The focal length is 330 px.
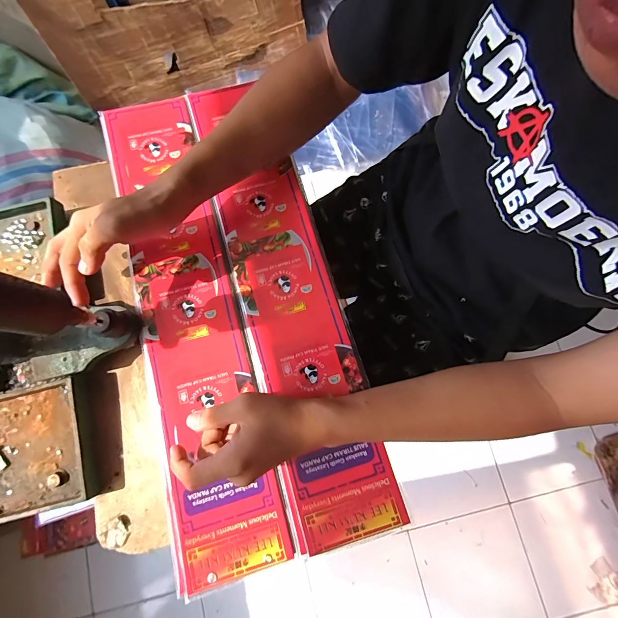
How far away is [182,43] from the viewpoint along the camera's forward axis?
114.5 cm

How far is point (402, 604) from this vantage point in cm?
100.3

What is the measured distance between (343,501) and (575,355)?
0.865 feet

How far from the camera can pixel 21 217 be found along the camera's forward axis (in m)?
0.418

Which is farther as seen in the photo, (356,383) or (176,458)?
(356,383)

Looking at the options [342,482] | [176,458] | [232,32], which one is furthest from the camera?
[232,32]

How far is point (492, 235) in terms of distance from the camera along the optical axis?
1.147 ft

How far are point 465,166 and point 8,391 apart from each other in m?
0.553

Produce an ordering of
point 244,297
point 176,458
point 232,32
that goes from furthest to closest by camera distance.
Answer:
1. point 232,32
2. point 244,297
3. point 176,458

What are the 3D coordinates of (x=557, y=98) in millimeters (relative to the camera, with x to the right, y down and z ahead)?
(162, -137, 216)

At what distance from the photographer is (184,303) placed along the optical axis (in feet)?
1.285

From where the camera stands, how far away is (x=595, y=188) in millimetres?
211

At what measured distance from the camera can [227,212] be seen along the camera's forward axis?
1.369 feet

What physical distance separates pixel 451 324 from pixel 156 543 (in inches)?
17.60

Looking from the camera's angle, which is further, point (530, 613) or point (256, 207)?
point (530, 613)

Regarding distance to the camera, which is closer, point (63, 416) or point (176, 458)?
point (176, 458)

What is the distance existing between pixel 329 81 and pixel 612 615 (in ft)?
5.363

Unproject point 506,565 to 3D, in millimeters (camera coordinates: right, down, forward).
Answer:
(620, 803, 1038)

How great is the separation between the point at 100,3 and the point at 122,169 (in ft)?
3.380

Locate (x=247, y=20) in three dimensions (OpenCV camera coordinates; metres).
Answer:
(-0.217, -1.018, 1.170)

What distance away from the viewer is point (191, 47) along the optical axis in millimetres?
1163

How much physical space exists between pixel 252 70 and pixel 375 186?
1.113 meters

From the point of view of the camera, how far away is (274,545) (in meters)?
0.339
